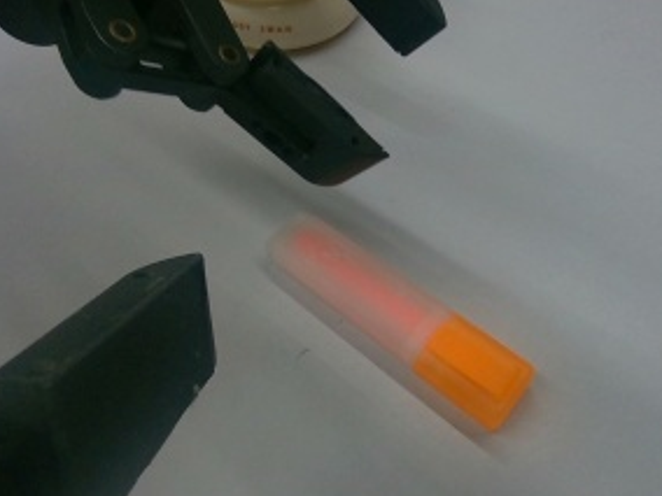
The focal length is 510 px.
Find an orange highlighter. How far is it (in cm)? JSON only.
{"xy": [460, 362], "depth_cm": 16.8}
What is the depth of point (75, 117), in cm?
27.2
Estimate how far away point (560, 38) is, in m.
0.312
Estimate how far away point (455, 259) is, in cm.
21.6
